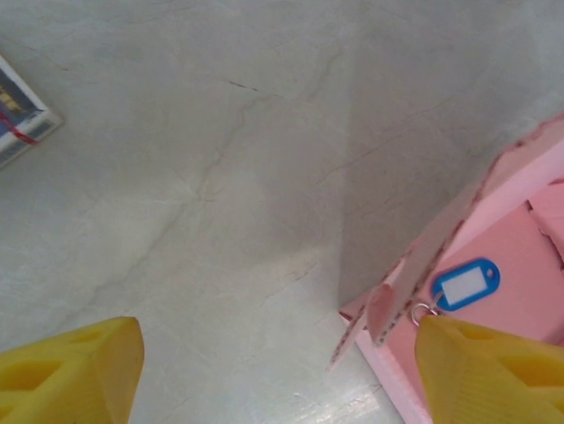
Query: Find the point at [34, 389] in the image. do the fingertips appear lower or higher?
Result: higher
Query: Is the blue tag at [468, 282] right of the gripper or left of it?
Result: right
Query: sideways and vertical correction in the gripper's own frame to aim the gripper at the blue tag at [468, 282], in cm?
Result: right 12 cm; down 8 cm
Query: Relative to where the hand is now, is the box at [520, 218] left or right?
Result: right
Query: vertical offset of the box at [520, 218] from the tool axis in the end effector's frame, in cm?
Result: down 5 cm
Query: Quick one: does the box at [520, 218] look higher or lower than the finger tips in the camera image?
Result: higher
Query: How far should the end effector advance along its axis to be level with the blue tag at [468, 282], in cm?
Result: around 11 cm
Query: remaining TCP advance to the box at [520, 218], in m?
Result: around 0.14 m
